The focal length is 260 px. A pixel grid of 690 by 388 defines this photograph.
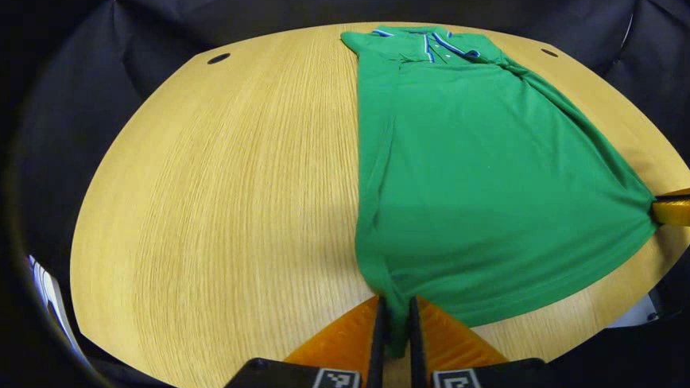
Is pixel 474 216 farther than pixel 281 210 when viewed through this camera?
No

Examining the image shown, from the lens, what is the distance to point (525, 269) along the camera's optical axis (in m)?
0.12

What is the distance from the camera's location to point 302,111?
0.25 m

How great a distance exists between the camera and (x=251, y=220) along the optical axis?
176mm

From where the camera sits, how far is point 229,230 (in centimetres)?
17.3

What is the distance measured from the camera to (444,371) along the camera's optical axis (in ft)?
0.19

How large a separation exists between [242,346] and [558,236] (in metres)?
0.23

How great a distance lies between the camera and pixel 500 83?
259 millimetres

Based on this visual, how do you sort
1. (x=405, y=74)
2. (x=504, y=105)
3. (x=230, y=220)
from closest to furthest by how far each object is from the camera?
(x=230, y=220)
(x=504, y=105)
(x=405, y=74)

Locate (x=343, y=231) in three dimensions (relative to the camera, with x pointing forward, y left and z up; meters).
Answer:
(0.163, 0.001, -0.028)

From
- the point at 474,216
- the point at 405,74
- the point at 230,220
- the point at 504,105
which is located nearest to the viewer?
the point at 474,216

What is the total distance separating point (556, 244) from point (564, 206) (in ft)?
0.14

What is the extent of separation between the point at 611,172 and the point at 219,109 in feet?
1.53

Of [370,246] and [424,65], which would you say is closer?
[370,246]

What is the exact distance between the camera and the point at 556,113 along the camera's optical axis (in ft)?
0.70

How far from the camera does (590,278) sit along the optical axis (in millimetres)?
109

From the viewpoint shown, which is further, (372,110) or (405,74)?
(405,74)

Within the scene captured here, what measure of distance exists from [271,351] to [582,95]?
559mm

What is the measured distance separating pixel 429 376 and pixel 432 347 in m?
0.02

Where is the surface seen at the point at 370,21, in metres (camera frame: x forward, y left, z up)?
(0.513, -0.033, 0.503)

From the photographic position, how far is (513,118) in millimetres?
212

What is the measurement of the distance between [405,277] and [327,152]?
12.8 centimetres

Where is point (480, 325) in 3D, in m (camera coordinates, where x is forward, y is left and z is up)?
(0.114, -0.074, -0.088)
